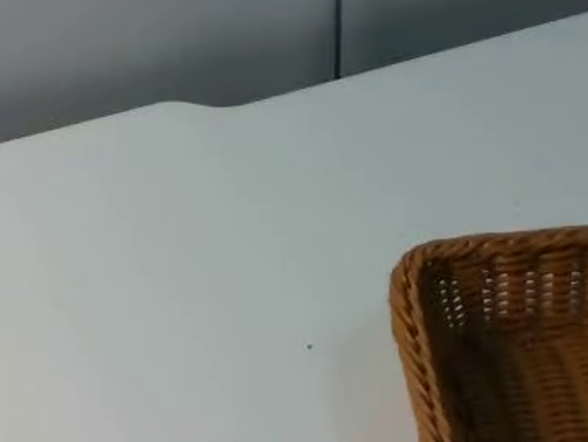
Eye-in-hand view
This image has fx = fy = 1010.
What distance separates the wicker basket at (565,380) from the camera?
21.4 in
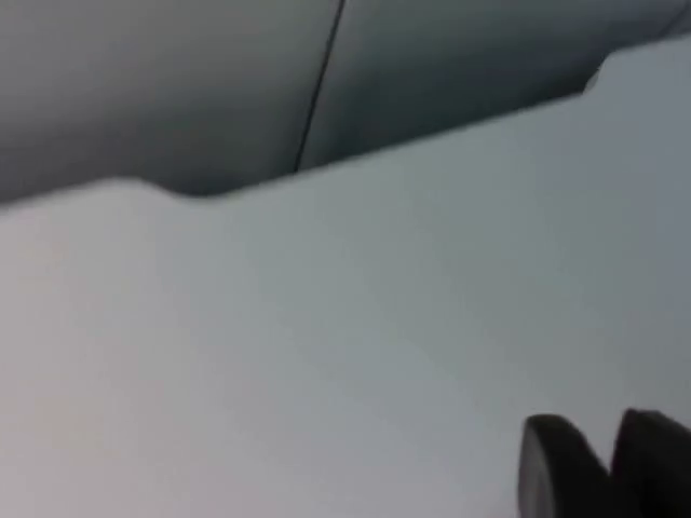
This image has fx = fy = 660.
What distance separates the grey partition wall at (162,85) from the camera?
16.9 in
